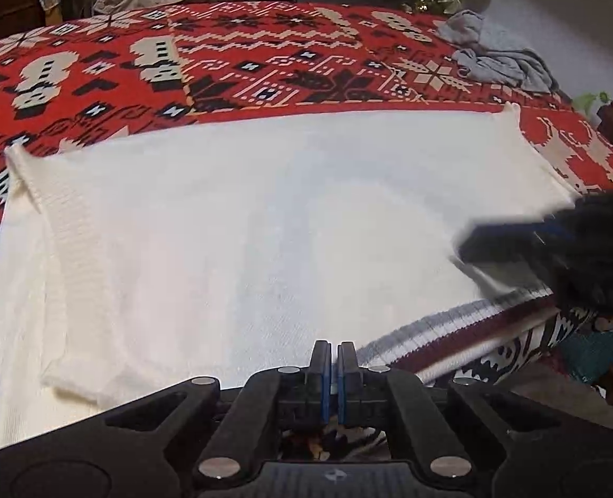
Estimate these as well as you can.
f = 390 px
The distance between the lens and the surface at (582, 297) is 13.9 centimeters.
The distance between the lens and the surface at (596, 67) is 86.6 centimeters.
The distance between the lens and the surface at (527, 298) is 20.3 centimeters.
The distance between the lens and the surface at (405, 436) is 7.0 centimeters.
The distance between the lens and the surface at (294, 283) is 18.8 centimeters.
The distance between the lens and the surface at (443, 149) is 28.1 centimeters.
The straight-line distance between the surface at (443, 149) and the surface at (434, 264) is 11.5 centimeters.
